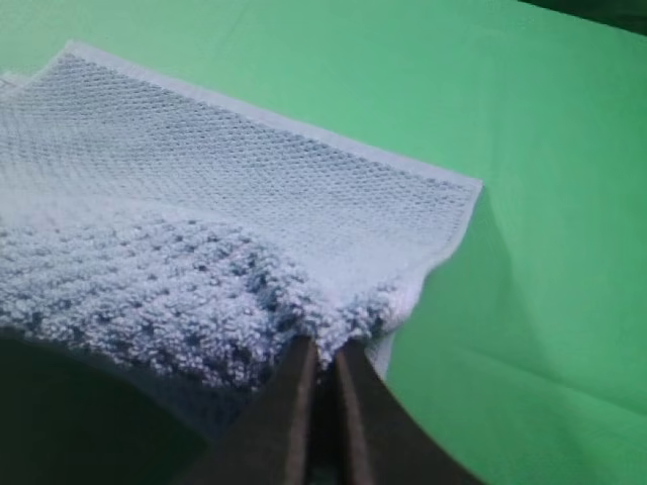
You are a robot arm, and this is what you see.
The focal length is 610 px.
the surface at (560, 74) vs the surface at (528, 381) farther	The surface at (560, 74)
which farther the surface at (623, 346) vs the surface at (513, 109)	The surface at (513, 109)
sensor-to-surface at (242, 100) distance	54.1 centimetres
3D dist the surface at (335, 82) to the surface at (623, 346)	32.0 centimetres
the surface at (335, 82) distance from viewpoint	55.6 centimetres
